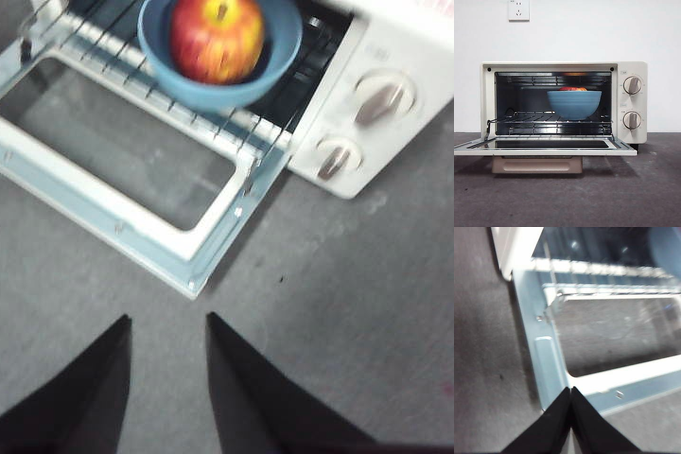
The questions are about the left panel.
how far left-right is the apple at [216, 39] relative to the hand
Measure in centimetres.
right: 3.5 cm
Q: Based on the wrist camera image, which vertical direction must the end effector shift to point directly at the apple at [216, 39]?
up
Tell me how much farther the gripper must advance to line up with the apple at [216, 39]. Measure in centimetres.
roughly 22.7 cm
